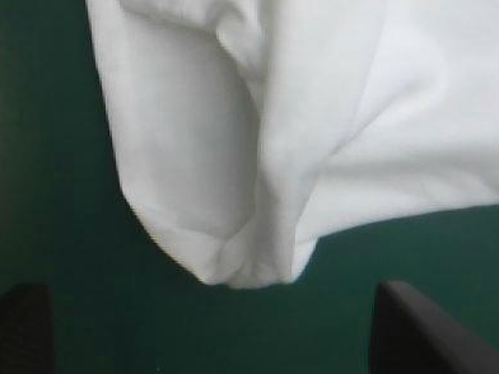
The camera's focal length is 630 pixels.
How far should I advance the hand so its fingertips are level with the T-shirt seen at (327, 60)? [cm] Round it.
6 cm

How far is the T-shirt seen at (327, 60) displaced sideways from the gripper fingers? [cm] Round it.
right by 3 cm

